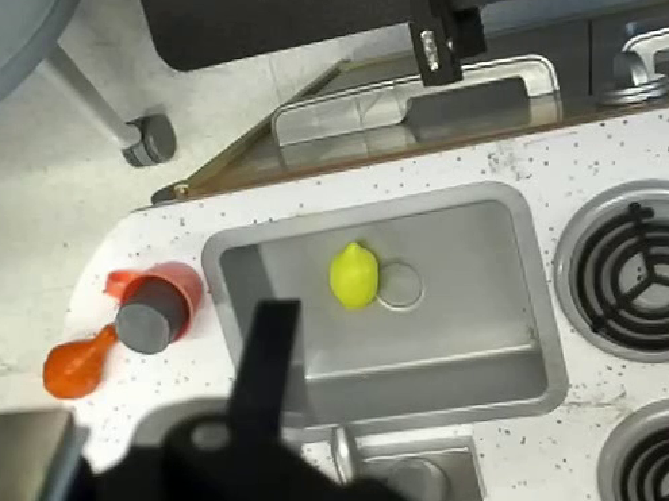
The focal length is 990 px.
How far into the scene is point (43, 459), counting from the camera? Approximately 10.7 cm.
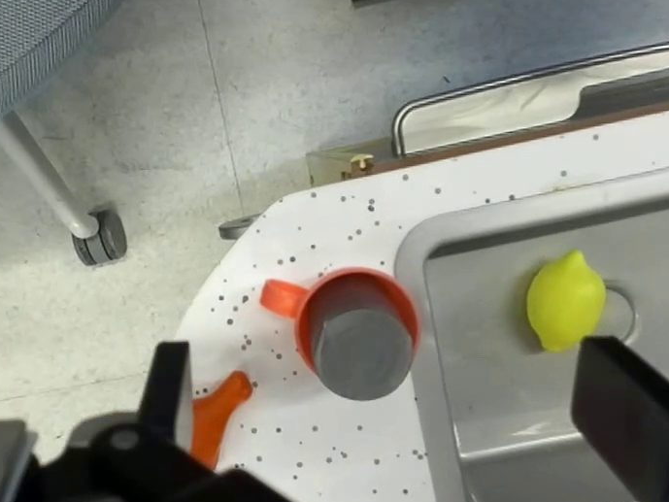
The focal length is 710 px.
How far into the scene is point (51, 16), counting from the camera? Approximately 43.4 cm.
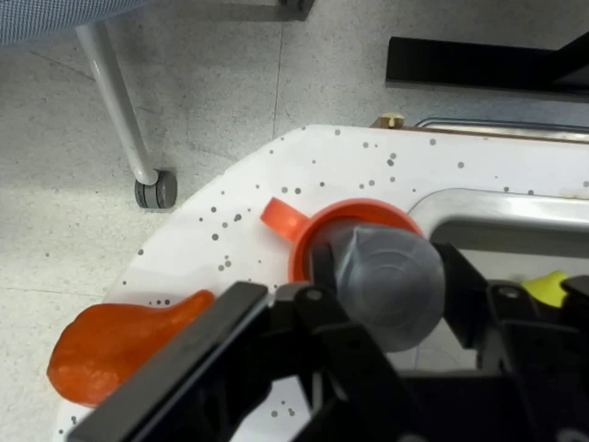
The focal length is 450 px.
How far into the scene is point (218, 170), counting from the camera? Approximately 77.4 cm.
